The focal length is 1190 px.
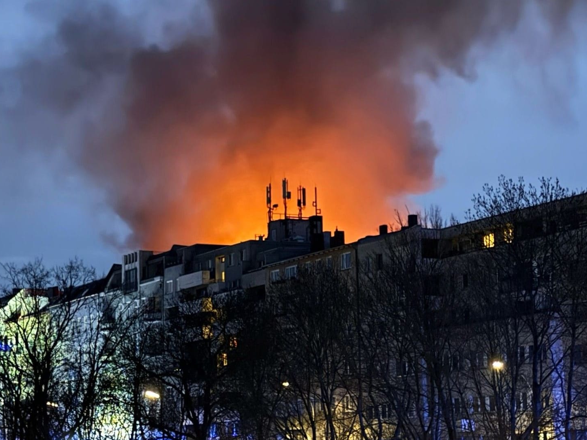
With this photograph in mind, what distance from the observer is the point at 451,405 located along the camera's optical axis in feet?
239

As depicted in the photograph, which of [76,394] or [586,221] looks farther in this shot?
[586,221]

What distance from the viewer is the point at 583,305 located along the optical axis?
238 ft

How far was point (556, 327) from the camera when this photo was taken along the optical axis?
7268cm

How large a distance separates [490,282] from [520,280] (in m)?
2.71

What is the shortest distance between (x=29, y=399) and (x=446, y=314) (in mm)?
27389

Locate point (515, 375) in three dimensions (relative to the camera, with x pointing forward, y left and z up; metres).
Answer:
(69.22, -12.90, -9.08)

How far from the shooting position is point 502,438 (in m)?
65.9

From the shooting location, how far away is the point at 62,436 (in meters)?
68.3

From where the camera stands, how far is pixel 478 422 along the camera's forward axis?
75.5 meters

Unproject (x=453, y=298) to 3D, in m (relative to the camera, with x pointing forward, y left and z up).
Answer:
(77.81, -10.47, -5.16)

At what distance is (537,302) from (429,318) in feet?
22.7

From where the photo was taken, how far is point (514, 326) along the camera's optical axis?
238 feet

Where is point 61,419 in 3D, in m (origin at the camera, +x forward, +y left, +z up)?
(65.48, 12.72, -10.96)

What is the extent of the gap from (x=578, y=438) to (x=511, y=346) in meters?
6.91

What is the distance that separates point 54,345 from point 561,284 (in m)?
30.9

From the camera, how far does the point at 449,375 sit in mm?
74008

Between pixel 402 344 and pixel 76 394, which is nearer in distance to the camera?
pixel 76 394

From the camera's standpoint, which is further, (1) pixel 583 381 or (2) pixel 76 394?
(1) pixel 583 381

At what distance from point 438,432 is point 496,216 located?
14.9 meters

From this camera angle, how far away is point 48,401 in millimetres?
73447
